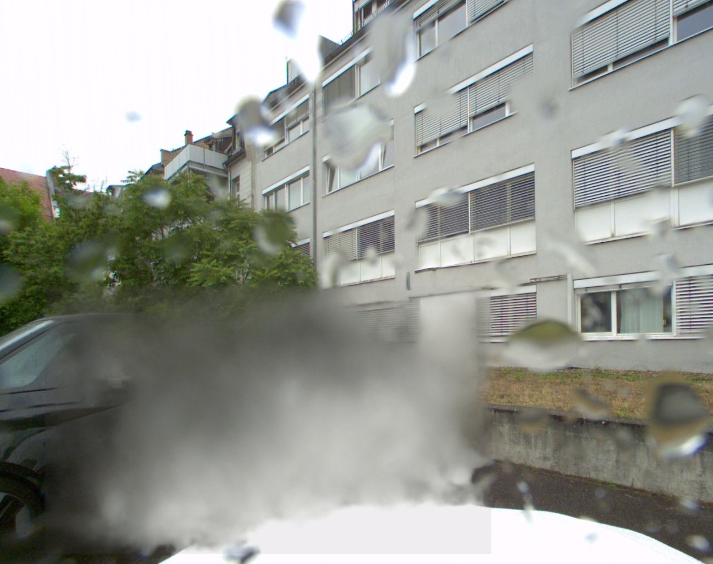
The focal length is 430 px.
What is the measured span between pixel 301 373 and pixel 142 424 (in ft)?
4.99

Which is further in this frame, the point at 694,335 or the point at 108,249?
the point at 108,249

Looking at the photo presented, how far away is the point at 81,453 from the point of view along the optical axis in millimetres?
3351

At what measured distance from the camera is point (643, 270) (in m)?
8.66

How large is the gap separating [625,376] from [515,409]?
4258 millimetres

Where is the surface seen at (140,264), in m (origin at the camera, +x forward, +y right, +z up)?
(17.28, -7.63, 0.53)

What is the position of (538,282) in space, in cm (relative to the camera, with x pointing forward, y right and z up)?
(1054, 462, 0)

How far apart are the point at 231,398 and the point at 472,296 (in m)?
9.31

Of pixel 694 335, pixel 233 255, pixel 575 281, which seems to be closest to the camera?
pixel 694 335

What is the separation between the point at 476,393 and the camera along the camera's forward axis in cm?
638

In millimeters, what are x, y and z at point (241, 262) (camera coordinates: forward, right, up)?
(15172, -3648, 550)

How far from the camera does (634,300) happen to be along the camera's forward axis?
29.8ft

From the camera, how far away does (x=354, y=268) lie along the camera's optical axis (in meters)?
16.9

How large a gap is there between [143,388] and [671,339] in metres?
9.26

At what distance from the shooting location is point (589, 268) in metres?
9.61

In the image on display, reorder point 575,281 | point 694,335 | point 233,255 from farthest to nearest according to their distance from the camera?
point 233,255, point 575,281, point 694,335

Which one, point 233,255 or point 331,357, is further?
point 233,255

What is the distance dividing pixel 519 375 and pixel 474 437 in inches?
128

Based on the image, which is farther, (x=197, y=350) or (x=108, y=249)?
(x=108, y=249)

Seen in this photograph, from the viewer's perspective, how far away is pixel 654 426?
3683 millimetres

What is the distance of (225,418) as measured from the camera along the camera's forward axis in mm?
3913

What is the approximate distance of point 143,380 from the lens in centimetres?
367

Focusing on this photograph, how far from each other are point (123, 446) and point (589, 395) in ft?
17.8
